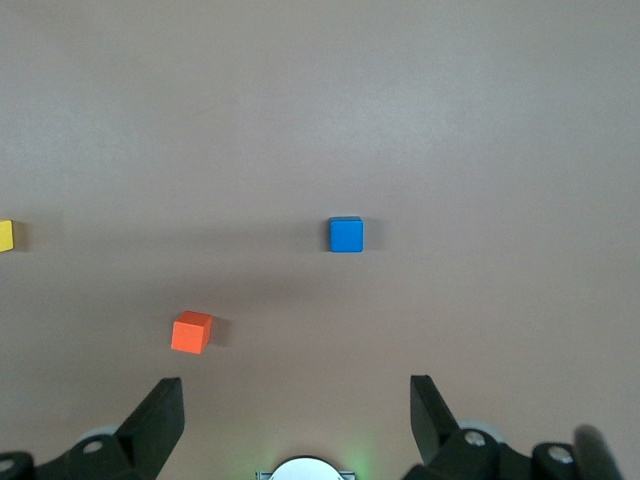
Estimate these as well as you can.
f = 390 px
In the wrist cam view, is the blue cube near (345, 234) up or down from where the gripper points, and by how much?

Up: 2.1 cm.

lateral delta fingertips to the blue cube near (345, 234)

Right: 5.0 cm.

